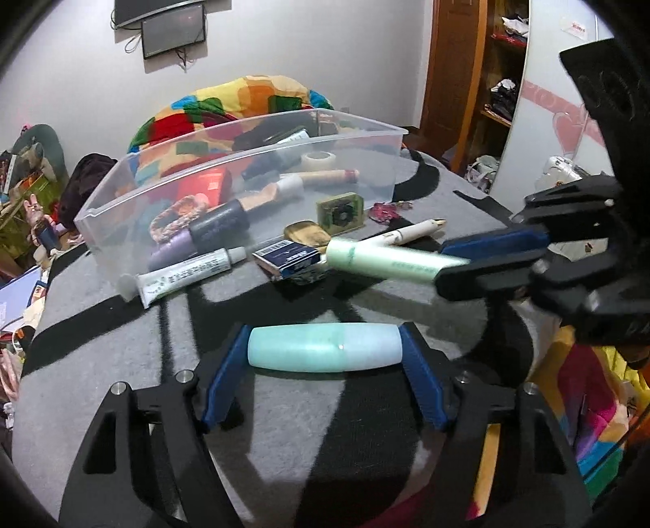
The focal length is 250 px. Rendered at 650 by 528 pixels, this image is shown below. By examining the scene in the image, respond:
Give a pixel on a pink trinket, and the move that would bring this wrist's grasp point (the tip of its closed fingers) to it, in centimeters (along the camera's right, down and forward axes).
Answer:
(384, 211), offset (5.1, -7.8, 7.6)

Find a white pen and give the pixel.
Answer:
(410, 231)

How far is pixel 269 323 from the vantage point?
13.4 cm

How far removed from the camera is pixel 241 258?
170 mm

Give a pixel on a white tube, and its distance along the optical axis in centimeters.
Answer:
(187,276), 14.8 centimeters

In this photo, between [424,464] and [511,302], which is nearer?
[424,464]

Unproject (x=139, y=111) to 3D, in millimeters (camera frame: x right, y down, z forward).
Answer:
(-1187, -965, 1040)

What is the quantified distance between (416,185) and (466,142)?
52.49 inches

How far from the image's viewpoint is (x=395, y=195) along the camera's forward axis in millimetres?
248

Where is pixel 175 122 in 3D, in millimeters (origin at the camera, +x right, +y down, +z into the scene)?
(-485, -452, 606)

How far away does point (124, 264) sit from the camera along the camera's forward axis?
128 mm

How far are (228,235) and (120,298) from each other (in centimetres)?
10.3

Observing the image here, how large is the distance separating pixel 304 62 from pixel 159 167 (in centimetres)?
175.4

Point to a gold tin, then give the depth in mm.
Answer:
(305, 233), 177 mm

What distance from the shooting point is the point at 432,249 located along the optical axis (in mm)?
179

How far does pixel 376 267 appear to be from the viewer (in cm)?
12.1

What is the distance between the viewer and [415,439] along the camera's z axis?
0.274ft

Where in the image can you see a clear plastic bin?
(260, 152)

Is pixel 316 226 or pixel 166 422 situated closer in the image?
pixel 166 422

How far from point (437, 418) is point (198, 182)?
16.4 centimetres

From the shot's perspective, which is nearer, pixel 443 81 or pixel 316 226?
pixel 316 226

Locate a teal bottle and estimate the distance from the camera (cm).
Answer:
[325, 351], 10.5 cm

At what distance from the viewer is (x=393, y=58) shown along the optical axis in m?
1.576
